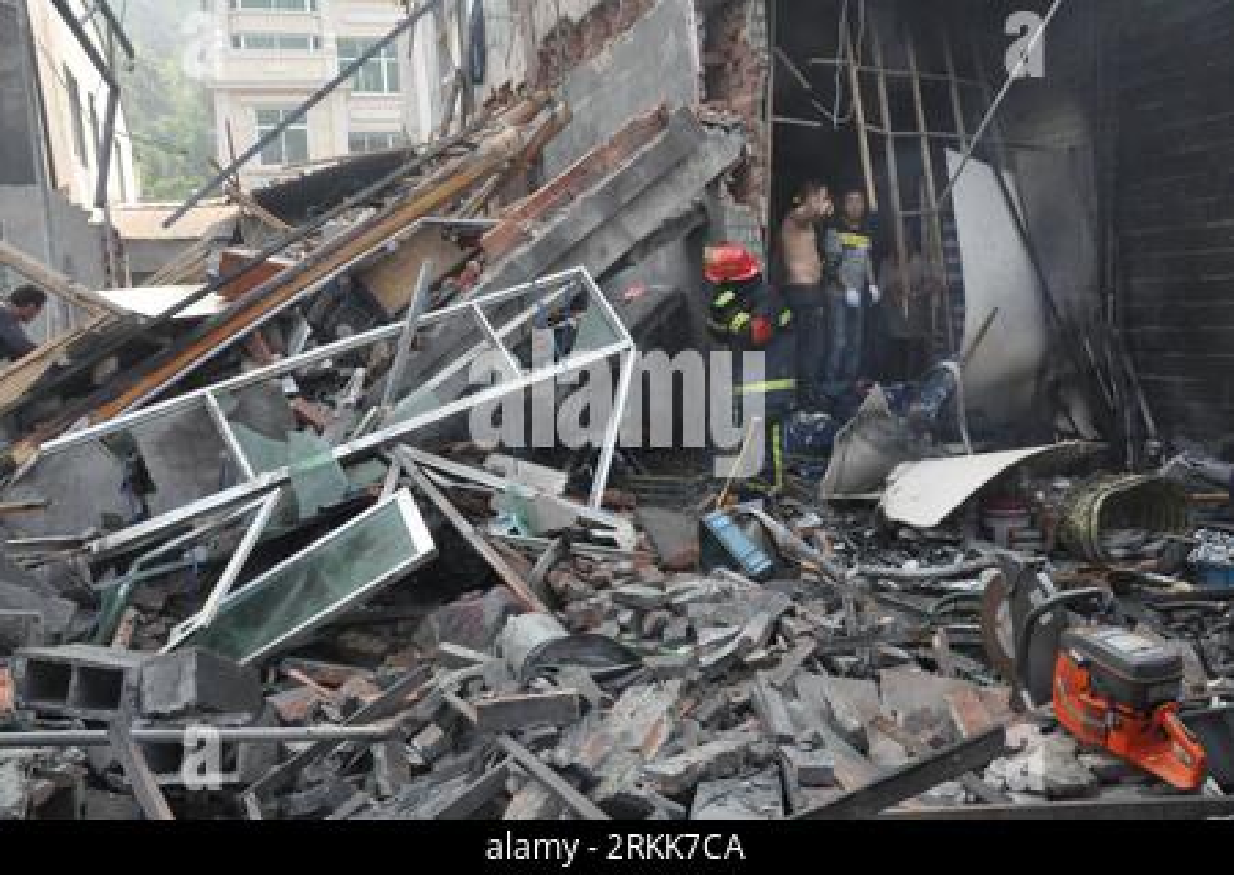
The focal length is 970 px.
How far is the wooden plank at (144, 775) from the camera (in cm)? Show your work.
Edge pixels: (115, 718), (160, 820)
Actual size ≈ 38.7 cm
Size in the image = √((160 - 115)² + (820 - 718)²) = 111 px
Depth = focal length × actual size / size in the image = 970 × 38.7 / 111 = 338.2 cm
